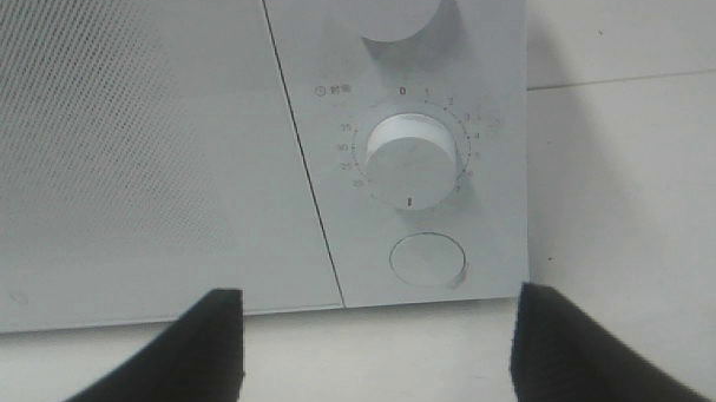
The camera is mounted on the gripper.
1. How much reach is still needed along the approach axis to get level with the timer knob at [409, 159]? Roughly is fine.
Close to 4 in.
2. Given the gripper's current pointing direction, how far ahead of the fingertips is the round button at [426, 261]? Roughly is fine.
Close to 6 in.
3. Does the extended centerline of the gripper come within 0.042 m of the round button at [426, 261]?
no
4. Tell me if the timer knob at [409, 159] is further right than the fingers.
yes
